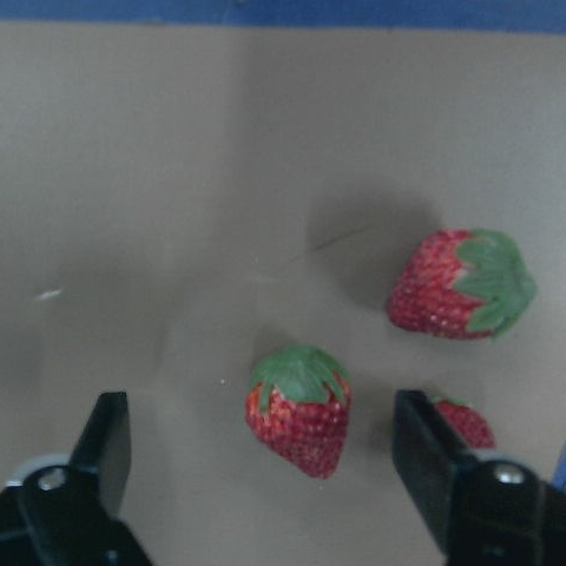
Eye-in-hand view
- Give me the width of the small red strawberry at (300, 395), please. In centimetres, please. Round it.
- 3 centimetres.
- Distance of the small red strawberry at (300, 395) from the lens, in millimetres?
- 148 millimetres.
